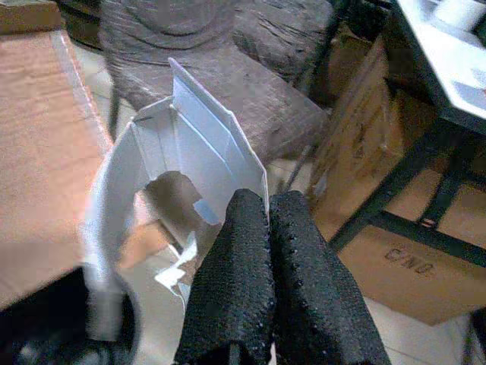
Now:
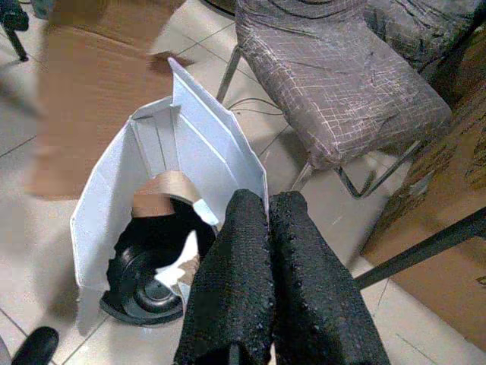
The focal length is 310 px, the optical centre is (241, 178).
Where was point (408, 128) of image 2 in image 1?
[293, 137]
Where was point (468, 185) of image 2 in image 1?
[354, 176]
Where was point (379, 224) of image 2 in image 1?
hidden
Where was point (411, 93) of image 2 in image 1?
[289, 104]
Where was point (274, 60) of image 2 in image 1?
[152, 96]
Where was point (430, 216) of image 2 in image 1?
[333, 211]
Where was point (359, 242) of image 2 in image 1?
hidden
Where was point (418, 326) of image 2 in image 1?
hidden
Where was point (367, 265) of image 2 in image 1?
hidden
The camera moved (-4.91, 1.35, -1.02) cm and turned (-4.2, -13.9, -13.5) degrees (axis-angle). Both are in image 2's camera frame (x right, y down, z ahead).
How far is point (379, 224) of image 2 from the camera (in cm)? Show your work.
Same point in image 1: hidden, so can't triangulate
Depth by eye: about 94.9 cm
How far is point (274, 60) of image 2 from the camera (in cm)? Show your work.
Same point in image 1: (152, 96)
Lens distortion: small
Corrected for the turn = (152, 96) rotated by (4.2, 13.9, 13.5) degrees = (252, 64)
Disparity in x = 252 - 274 = -22 px
Pixels from centre = 252 - 241 = 11 px
Depth = (focal length * move right - pixels from centre * move ahead) / disparity = (310 * (-4.91) - 11 * (-1.02)) / (-22) = (-1522.1 - (-11.22)) / (-22) = -1510.88 / (-22) = 68.7 cm
